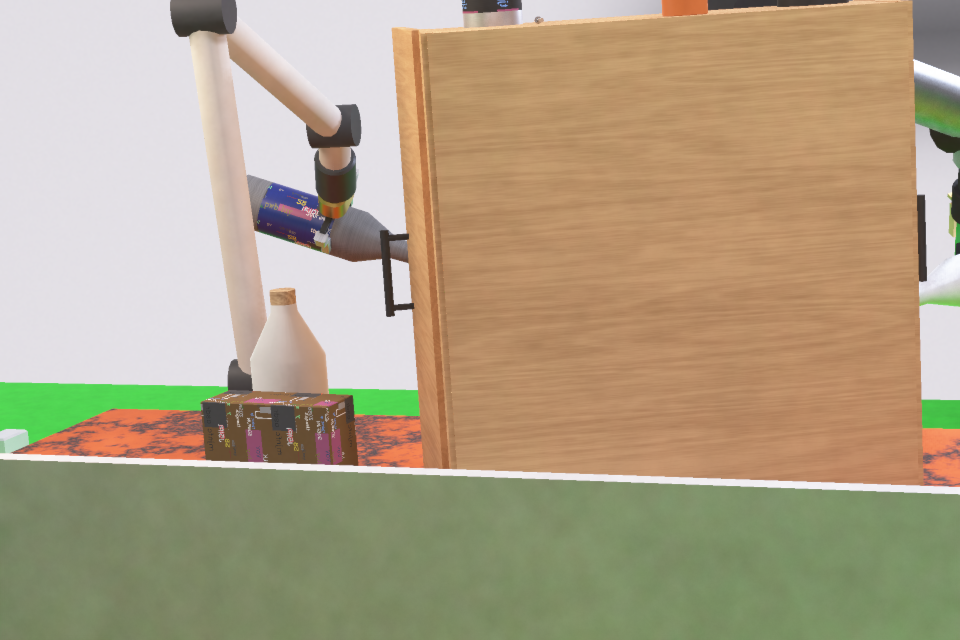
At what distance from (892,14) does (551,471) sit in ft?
1.90

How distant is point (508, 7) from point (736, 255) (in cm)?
36.0

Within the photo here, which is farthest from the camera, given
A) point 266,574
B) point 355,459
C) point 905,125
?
point 355,459

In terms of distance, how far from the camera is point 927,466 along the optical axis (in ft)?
7.77

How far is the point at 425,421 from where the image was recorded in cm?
228.7

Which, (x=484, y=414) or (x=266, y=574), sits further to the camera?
(x=484, y=414)

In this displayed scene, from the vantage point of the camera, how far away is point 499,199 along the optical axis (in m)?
1.87

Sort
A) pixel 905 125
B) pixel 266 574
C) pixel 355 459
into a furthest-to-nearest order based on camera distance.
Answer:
1. pixel 355 459
2. pixel 905 125
3. pixel 266 574

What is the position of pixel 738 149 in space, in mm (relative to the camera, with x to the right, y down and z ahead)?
(262, -173, 1875)

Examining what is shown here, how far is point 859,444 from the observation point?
76.19 inches

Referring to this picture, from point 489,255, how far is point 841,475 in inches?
17.25

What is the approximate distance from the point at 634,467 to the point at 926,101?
0.84 m

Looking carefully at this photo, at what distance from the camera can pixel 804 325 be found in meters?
1.91

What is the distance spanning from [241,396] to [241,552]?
396 millimetres

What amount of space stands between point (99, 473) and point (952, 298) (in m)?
1.47

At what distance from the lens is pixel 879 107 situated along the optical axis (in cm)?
187.4

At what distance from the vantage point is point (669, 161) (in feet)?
6.15

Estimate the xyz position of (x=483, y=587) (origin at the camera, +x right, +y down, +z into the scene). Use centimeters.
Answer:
(0.3, 23.0, 159.2)

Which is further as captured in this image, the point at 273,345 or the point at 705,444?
the point at 273,345

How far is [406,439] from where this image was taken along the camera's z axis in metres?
2.69

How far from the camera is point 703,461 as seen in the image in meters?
1.93

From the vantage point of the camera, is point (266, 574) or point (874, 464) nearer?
point (266, 574)

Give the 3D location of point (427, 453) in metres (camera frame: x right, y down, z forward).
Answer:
(-0.065, 0.166, 2.298)
